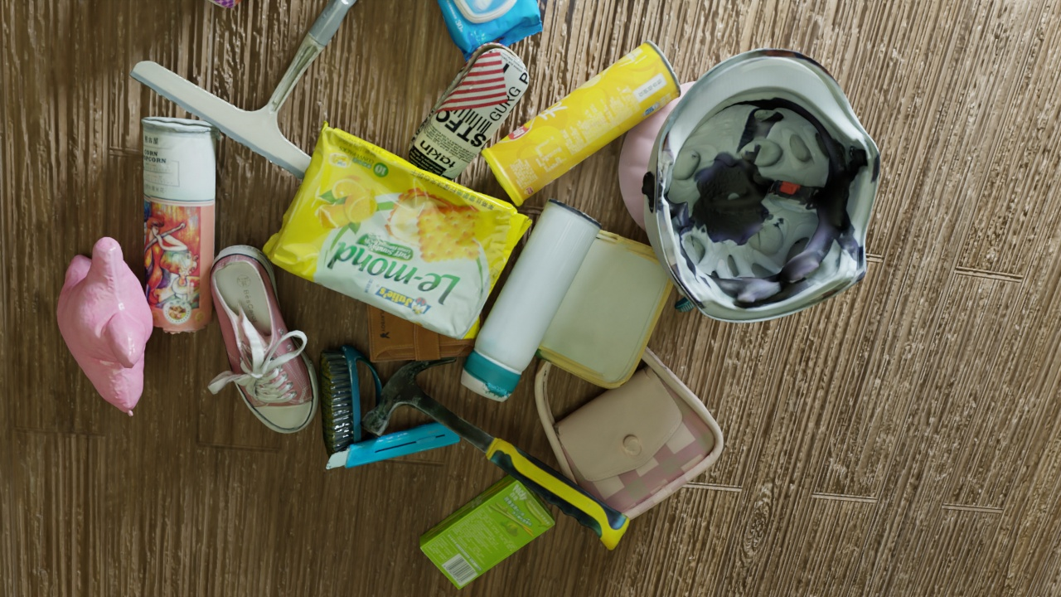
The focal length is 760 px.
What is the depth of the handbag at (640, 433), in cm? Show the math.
Opposite edges: (544, 361), (649, 509)
Physical span parallel to the image plane ≈ 22.1 cm
Span in the image = √((649 − 544)² + (509 − 361)²) = 181 px
Depth = focal length × physical span / span in the image = 760 × 22.1 / 181 = 92.8 cm
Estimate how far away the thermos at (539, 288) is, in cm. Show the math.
Opposite edges: (576, 209), (480, 394)
Physical span parallel to the image plane ≈ 22.7 cm
Span in the image = √((576 − 480)² + (394 − 209)²) = 208 px
Depth = focal length × physical span / span in the image = 760 × 22.7 / 208 = 82.9 cm
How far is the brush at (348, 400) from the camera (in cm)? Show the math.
Opposite edges: (343, 345), (346, 449)
Physical span parallel to the image plane ≈ 12.1 cm
Span in the image = √((346 − 343)² + (449 − 345)²) = 104 px
Depth = focal length × physical span / span in the image = 760 × 12.1 / 104 = 88.4 cm
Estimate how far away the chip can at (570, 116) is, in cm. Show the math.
Opposite edges: (498, 181), (670, 64)
Physical span parallel to the image plane ≈ 22.2 cm
Span in the image = √((670 − 498)² + (181 − 64)²) = 208 px
Depth = focal length × physical span / span in the image = 760 × 22.2 / 208 = 81.1 cm
